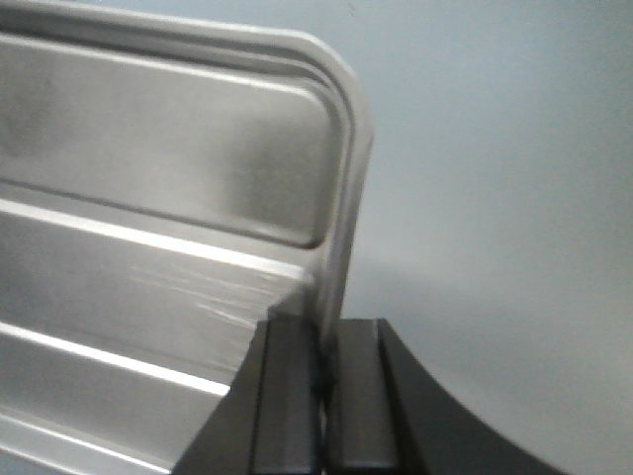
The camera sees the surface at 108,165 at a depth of 12.5 cm.
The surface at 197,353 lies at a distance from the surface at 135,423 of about 3.1 cm.
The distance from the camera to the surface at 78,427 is 15.0 cm.
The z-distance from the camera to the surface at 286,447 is 7.4 cm.
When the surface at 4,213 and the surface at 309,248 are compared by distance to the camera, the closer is the surface at 309,248.
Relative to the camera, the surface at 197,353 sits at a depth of 13.6 cm.
